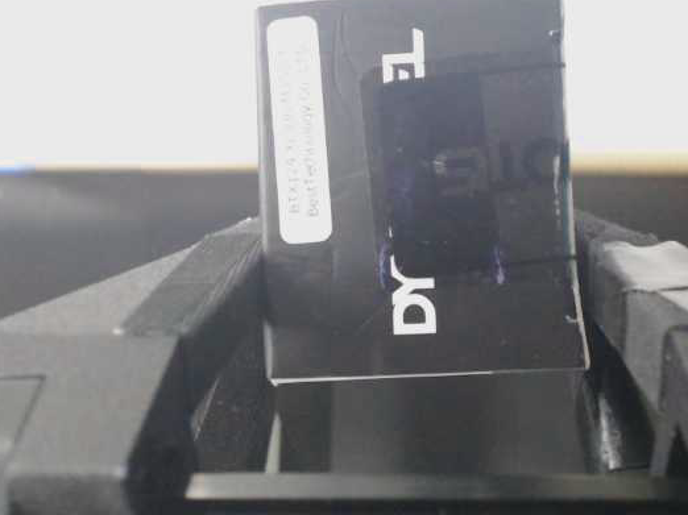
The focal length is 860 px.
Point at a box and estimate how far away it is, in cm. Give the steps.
Pixel: (415, 202)
Edges: (262, 192), (568, 177)
Span in pixels = √((568 − 262)² + (192 − 177)²) = 306 px
Physical span ≈ 4.4 cm
Distance = focal length × physical span ÷ span in pixels = 860 × 4.4 ÷ 306 = 12.4 cm
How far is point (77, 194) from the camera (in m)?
0.32
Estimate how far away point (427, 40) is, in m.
0.12
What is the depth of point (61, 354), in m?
0.08
